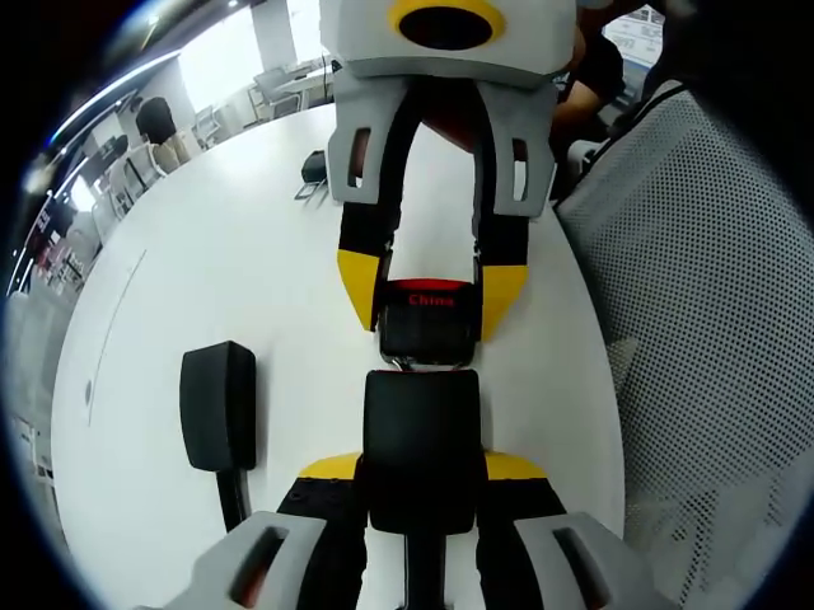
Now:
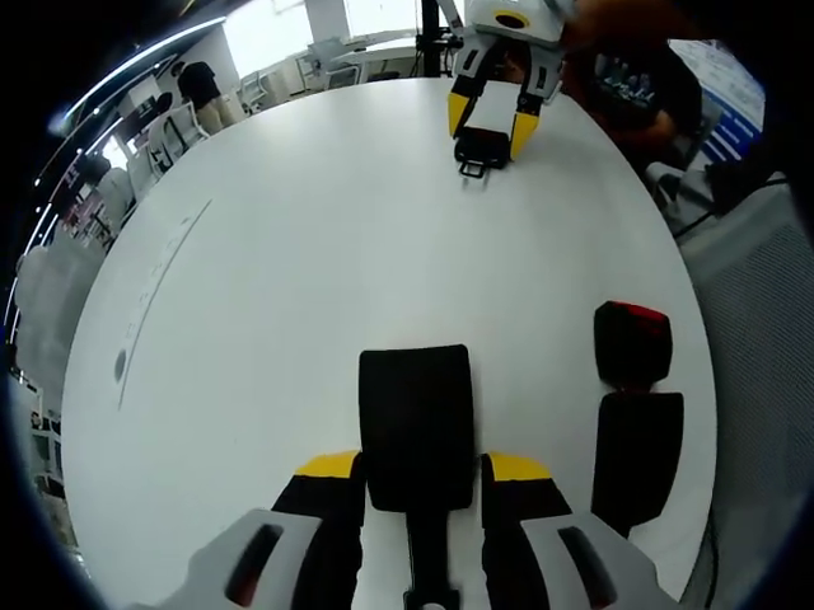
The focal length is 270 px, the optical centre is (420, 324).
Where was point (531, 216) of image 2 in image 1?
hidden
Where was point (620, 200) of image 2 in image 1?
hidden
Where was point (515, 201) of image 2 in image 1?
hidden
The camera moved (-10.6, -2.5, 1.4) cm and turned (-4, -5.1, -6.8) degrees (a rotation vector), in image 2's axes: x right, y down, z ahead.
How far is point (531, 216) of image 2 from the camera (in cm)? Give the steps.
In image 1: hidden, so can't triangulate
Depth ~ 19.0 cm
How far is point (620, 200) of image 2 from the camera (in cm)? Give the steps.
In image 1: hidden, so can't triangulate
Depth ~ 19.9 cm
